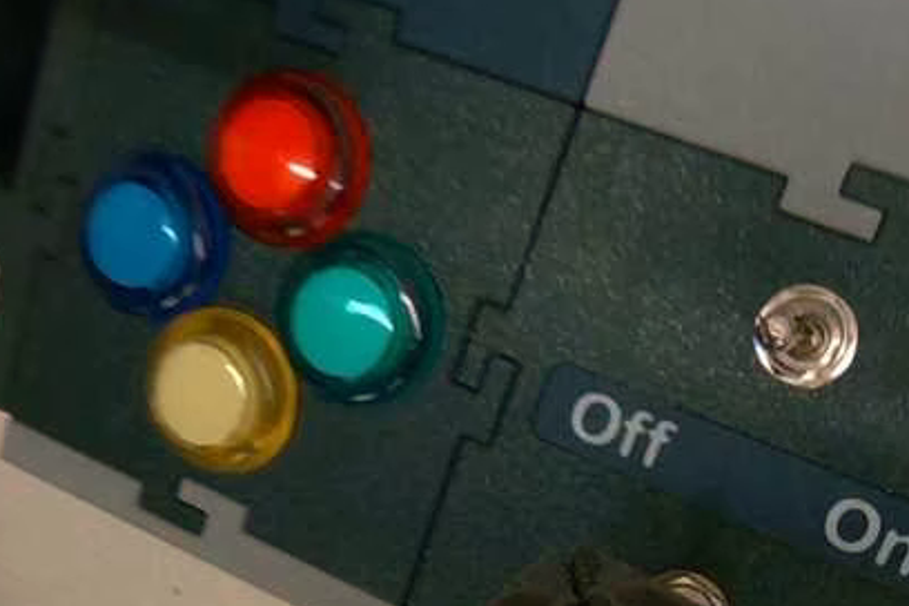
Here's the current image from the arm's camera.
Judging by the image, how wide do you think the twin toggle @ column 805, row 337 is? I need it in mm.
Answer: 17 mm.
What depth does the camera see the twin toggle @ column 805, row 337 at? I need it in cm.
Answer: 15.8 cm.
